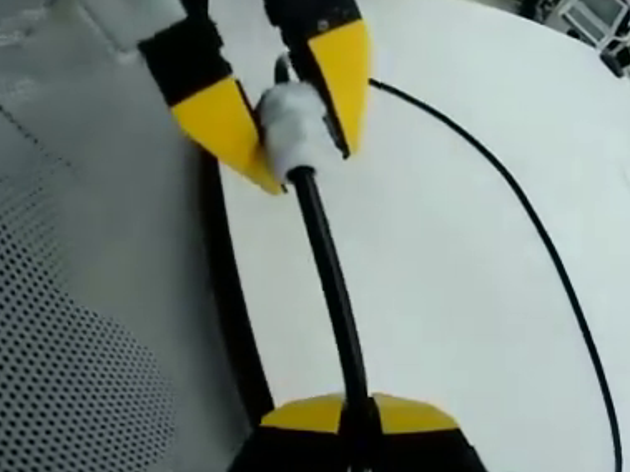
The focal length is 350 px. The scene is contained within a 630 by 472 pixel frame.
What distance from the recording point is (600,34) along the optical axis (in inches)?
65.78

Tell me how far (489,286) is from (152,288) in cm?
24.6

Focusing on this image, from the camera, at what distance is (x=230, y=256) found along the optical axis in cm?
23.4

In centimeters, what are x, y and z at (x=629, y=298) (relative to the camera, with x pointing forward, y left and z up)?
(27.4, -35.0, -7.1)

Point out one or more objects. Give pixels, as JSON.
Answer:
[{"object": "cable", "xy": [326, 271]}]

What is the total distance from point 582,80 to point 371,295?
68.4cm

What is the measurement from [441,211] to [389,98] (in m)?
0.135

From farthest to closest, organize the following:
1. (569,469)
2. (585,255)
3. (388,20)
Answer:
(388,20), (585,255), (569,469)

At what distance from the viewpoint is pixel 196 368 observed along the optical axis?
0.194 meters

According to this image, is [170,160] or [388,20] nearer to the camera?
[170,160]

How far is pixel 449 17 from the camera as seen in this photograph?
1.566 feet

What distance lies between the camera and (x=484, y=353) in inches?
8.77

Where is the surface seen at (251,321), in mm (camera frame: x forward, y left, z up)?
(209, 40, -52)

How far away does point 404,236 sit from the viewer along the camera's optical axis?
0.257 m

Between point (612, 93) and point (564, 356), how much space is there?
0.723 meters

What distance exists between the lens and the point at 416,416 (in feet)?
0.288

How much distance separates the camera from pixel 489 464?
7.23 inches

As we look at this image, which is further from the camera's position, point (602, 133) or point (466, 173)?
point (602, 133)
